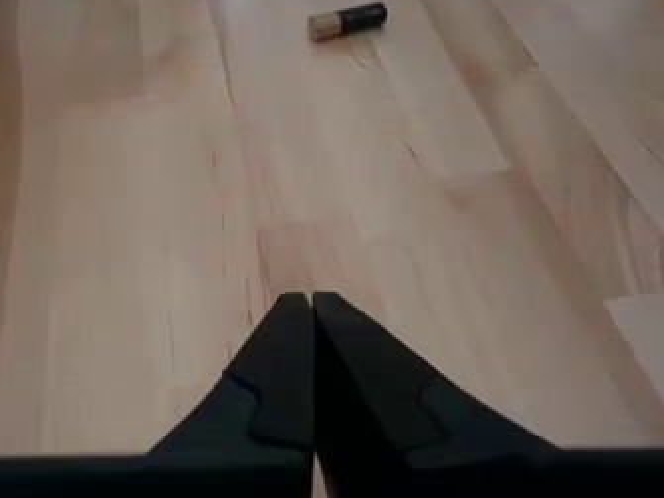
1. Please report the distance between the lens and point (522, 358). Use m. Reply in plain English.
I'd estimate 0.27 m.
2. Please report the distance between the lens and point (159, 310). Use m. Reply in plain English.
I'd estimate 0.26 m.
3. Please report the distance between the lens and point (625, 60). Use m. Reply in plain English.
I'd estimate 0.40 m.
